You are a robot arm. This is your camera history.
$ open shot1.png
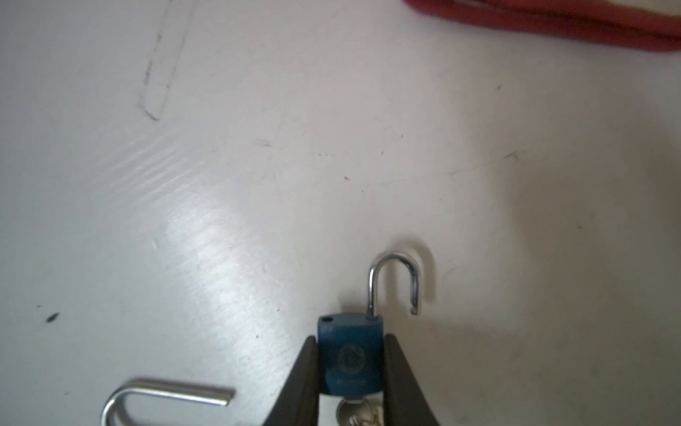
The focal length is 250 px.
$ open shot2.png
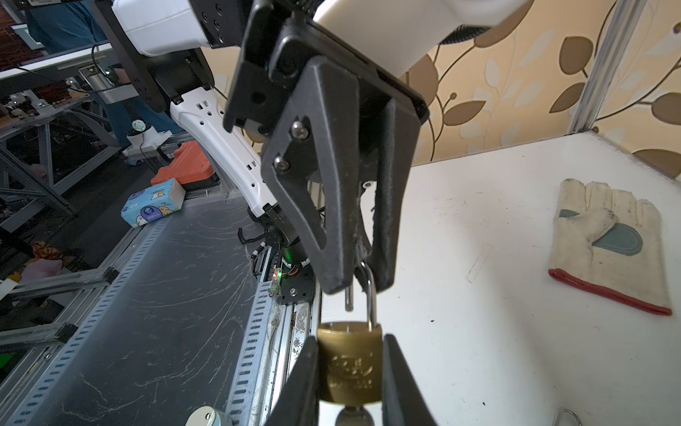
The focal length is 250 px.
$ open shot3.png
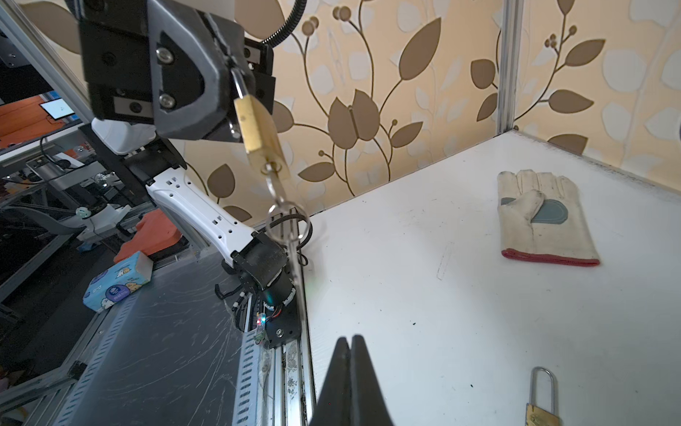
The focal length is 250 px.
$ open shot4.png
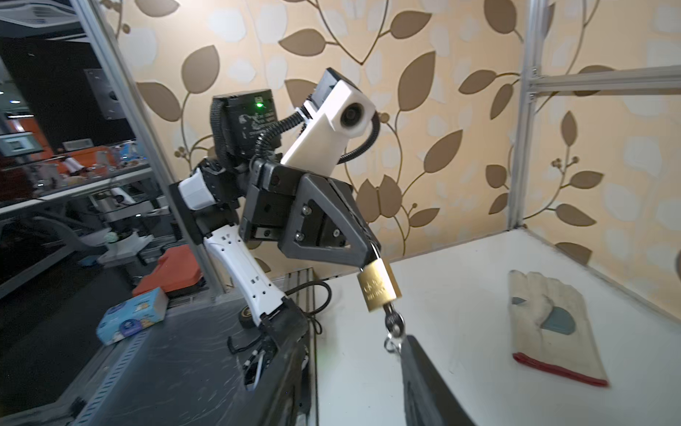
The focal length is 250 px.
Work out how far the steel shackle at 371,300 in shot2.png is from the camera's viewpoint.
0.098m
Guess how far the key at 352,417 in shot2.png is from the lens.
0.088m
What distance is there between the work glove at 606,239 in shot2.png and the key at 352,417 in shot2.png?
0.534m
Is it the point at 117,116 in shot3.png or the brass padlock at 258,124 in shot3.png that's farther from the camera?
the point at 117,116 in shot3.png
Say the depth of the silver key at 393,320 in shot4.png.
0.147m
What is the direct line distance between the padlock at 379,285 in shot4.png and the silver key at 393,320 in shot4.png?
0.021m
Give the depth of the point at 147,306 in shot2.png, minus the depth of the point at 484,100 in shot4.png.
-0.175m
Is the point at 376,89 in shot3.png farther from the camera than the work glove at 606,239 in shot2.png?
yes
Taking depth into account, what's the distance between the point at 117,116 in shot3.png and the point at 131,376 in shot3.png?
0.580m
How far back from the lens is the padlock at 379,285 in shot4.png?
0.153m
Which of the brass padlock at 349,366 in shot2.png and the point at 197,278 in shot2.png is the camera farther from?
the point at 197,278 in shot2.png
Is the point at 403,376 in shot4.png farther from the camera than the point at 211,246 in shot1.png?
no
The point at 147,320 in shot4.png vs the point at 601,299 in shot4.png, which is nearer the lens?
the point at 601,299 in shot4.png
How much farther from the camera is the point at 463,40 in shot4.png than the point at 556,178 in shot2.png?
0.113m
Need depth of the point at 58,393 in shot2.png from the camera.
0.437m
